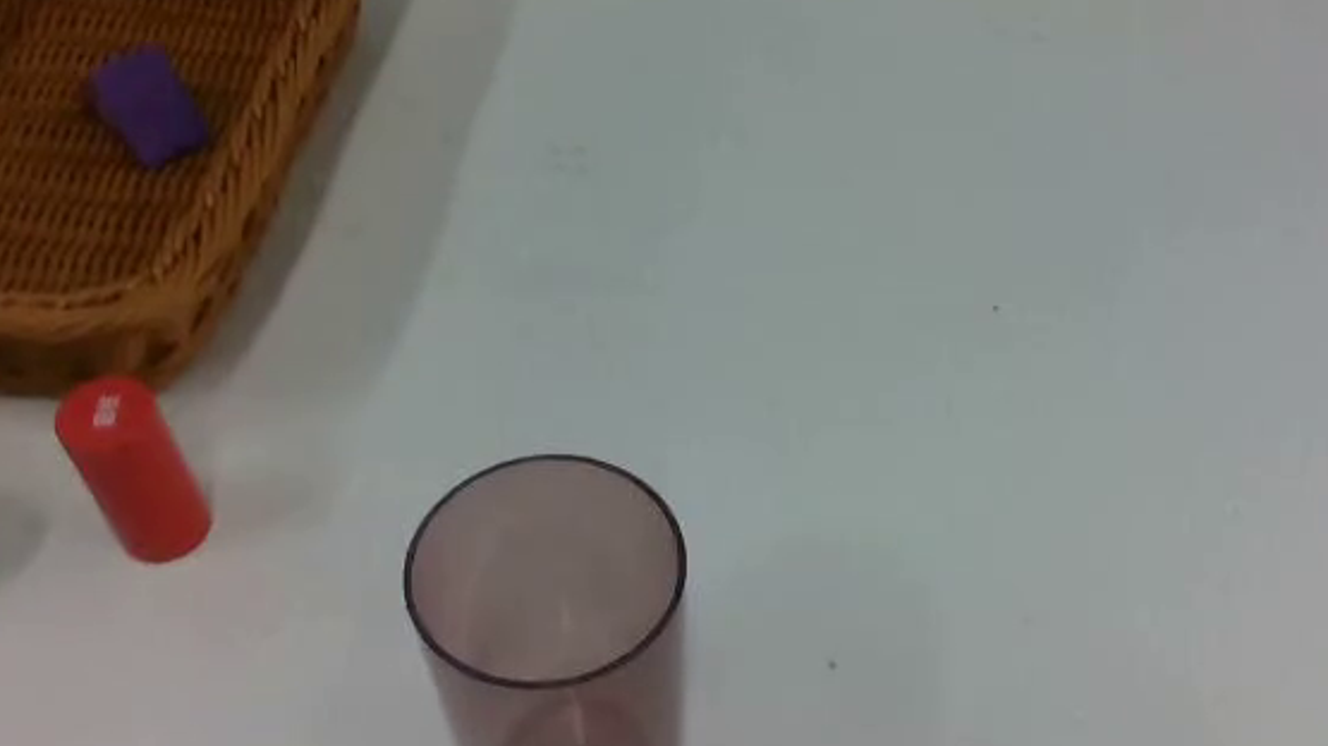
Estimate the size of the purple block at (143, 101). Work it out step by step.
Real span ≈ 4.3 cm
Edges: (117, 58), (176, 157)
Span in the image = √((176 − 117)² + (157 − 58)²) = 115 px
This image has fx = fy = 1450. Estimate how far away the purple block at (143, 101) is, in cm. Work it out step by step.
Distance = focal length × real span / span in the image = 1450 × 4.3 / 115 = 54.2 cm
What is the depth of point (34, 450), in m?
0.501
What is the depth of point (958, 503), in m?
0.486
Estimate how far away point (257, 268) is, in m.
0.560
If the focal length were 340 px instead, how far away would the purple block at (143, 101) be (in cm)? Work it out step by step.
Distance = focal length × real span / span in the image = 340 × 4.3 / 115 = 12.7 cm
